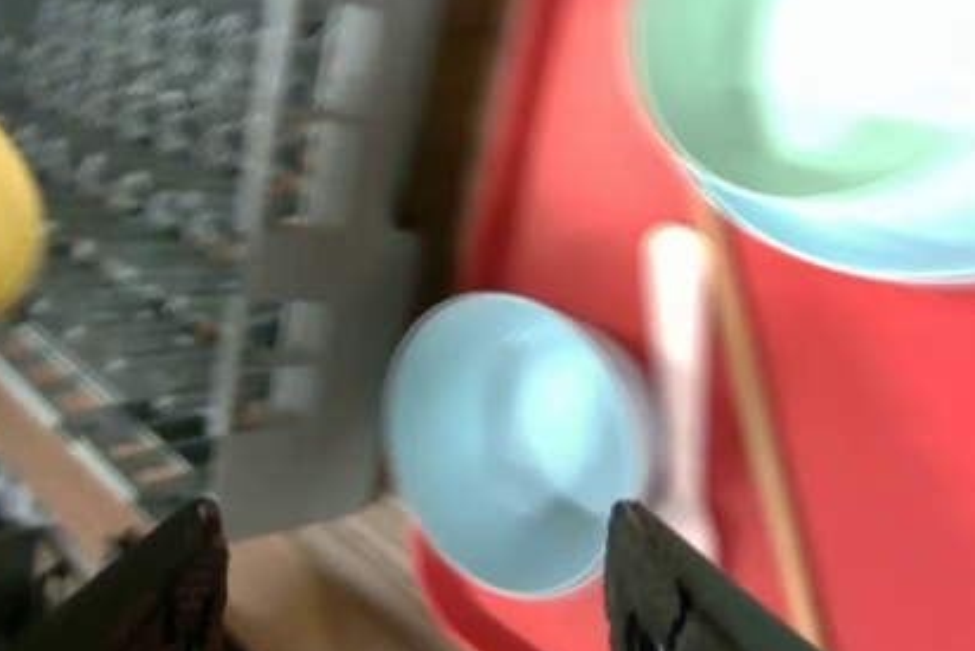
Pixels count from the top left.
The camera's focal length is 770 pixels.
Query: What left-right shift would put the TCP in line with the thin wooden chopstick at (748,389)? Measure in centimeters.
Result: About 12.1 centimeters right, I think.
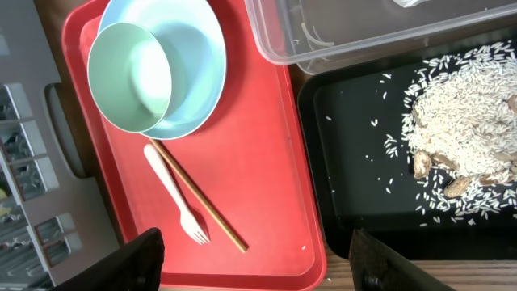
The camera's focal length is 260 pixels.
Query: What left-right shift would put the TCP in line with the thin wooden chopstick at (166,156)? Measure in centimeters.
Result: About 12.1 centimeters left, I think.
